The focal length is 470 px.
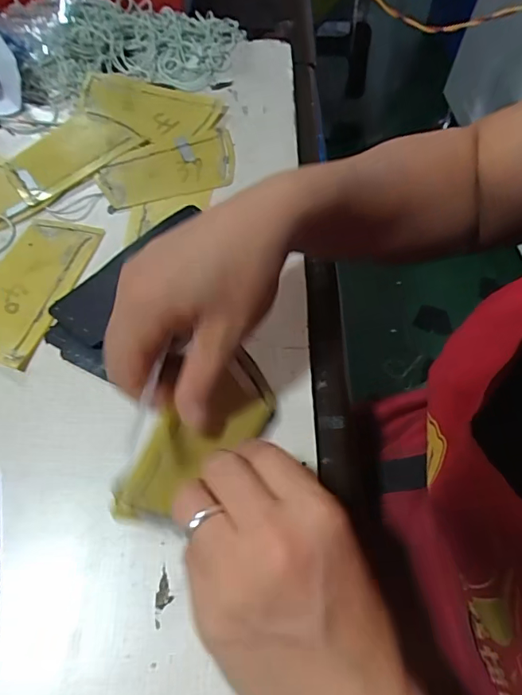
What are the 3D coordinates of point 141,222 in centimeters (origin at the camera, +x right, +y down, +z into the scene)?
(-9.4, -9.9, 36.7)

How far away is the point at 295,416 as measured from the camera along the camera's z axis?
29.8 cm

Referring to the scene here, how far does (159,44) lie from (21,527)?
1.446 ft

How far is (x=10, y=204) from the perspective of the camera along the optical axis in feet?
1.208

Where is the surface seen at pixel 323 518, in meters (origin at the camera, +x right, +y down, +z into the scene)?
(0.026, 0.070, 0.191)

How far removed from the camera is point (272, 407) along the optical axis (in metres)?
0.295

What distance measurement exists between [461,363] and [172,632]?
20.2cm

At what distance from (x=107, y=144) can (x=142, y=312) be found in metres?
0.241

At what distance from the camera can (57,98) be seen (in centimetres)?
42.6

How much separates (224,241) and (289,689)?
0.611 ft

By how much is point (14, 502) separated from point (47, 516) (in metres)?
0.021

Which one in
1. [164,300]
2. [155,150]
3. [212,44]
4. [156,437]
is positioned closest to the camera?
[164,300]

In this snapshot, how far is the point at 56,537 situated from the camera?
0.260 metres

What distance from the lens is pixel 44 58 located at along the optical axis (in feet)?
1.348

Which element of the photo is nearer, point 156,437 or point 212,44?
point 156,437

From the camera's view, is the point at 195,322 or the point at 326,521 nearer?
the point at 326,521

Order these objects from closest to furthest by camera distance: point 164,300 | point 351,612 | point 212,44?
1. point 351,612
2. point 164,300
3. point 212,44

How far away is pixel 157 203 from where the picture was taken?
0.373 metres

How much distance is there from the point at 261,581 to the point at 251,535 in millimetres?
17

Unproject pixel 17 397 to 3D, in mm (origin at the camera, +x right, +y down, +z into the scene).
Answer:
(-155, 32, 297)

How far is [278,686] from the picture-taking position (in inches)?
7.06

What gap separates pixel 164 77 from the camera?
442 mm

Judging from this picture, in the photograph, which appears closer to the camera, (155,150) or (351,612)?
(351,612)
